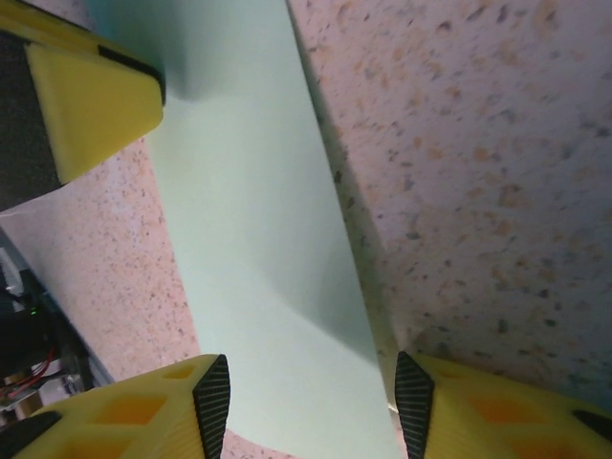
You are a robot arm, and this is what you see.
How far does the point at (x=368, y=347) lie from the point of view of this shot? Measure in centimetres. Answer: Approx. 10 cm
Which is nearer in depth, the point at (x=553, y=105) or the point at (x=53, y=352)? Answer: The point at (x=553, y=105)
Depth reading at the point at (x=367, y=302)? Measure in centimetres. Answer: Approx. 10 cm
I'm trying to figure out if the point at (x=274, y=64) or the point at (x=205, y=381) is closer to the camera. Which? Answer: The point at (x=205, y=381)
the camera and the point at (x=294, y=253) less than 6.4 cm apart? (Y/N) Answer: N
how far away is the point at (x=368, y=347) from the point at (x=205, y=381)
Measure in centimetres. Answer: Approx. 5 cm
